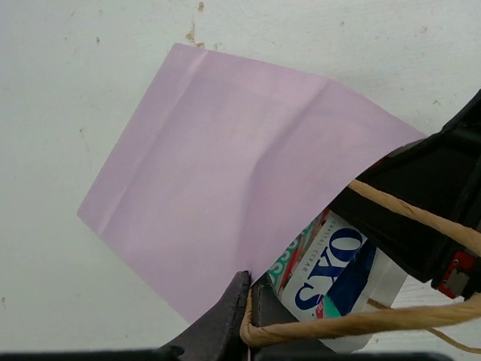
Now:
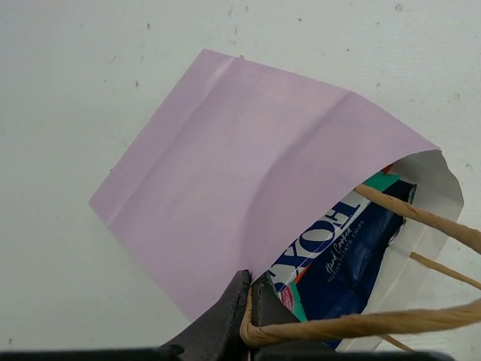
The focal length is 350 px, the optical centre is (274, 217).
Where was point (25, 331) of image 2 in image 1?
[14, 292]
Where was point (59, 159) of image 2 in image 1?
[28, 123]
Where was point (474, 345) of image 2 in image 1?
hidden
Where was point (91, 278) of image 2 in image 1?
[71, 238]
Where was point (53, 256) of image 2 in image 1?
[32, 220]
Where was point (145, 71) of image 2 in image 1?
[105, 27]
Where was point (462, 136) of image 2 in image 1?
[431, 76]
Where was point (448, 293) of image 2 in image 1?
hidden
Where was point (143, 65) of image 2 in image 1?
[102, 22]
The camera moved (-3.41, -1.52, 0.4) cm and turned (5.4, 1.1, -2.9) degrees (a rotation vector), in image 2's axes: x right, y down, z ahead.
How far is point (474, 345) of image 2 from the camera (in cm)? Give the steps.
Same point in image 1: hidden, so can't triangulate
Depth ≈ 30.3 cm
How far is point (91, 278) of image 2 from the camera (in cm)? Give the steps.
Same point in image 1: (71, 238)
Lens distortion: small
Without the rotation = (71, 238) rotated by (-5.4, -1.1, 2.9) degrees = (58, 261)
Shift in x = 58 - 91 = -33 px
Pixels from centre = 58 - 274 = -216 px
Depth = (focal length · move right - pixels from centre · move ahead) / shift = (350 · (-3.41) - (-216) · 0.4) / (-33) = (-1193.5 - (-86.4)) / (-33) = -1107.1 / (-33) = 33.5 cm
